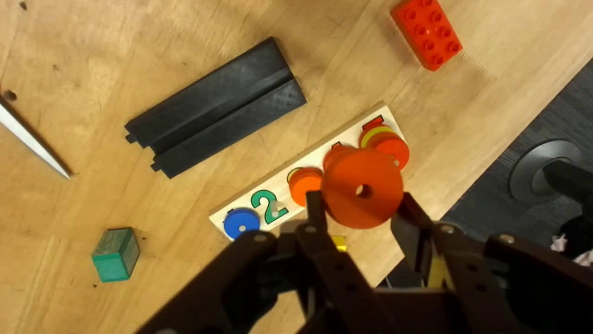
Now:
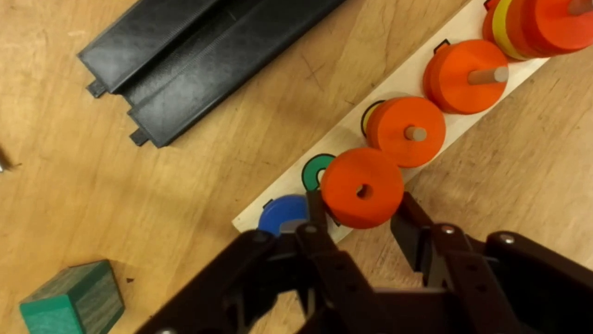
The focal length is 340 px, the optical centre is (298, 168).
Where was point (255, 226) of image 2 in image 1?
[221, 222]
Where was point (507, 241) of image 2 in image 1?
on the gripper
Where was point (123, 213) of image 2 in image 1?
[142, 205]
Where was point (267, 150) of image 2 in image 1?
[232, 180]
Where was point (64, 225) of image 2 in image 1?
[105, 207]
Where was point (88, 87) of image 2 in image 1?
[125, 137]
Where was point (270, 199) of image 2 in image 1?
[232, 208]
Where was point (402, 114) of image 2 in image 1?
[305, 186]
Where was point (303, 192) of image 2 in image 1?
[251, 207]
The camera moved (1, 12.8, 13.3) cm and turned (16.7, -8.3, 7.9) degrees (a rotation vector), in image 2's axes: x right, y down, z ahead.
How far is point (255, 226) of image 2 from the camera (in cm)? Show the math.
In image 1: (221, 222)
Lens distortion: small
Corrected for the turn = (221, 222) rotated by (-16.7, 8.3, -7.9) degrees = (283, 337)
Shift in y = 337 - 226 = 111 px
Pixels from centre = 337 - 168 = 169 px
Depth = (focal length * move down - pixels from centre * move ahead) / shift = (340 * 12.8 - 169 * 13.3) / 111 = (4352 - 2247.7) / 111 = 2104.3 / 111 = 19.0 cm
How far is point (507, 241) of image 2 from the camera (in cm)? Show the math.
In image 1: it moves with the camera, so can't triangulate
Estimated depth: about 11.7 cm
